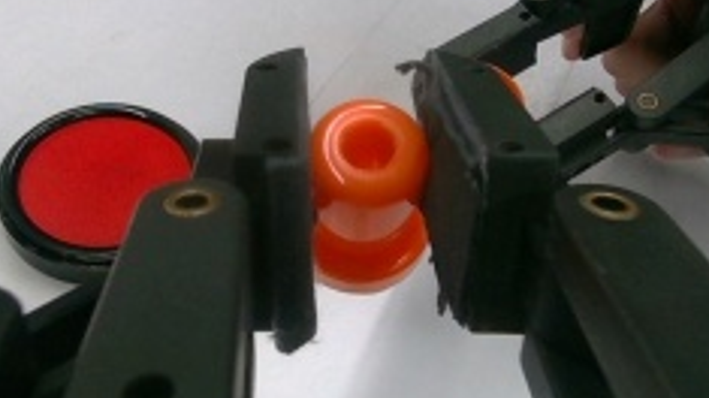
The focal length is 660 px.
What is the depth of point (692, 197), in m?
0.279
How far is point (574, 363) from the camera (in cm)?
7.7
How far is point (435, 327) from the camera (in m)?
0.216
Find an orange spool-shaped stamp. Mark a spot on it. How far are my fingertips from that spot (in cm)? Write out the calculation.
Where the fingertips would meet: at (348, 140), depth ~ 10.8 cm
Orange spool-shaped stamp: at (366, 137), depth ~ 10.4 cm
Ahead = object depth - fingertip depth = 10.4 - 10.8 = -0.4 cm
Right of the fingertips ~ 0.3 cm
Down from the fingertips ~ 0.0 cm
Total distance = sqrt(ahead**2 + right**2 + down**2) = sqrt((-0.4)**2 + 0.3**2 + 0.0**2) = 0.5 cm
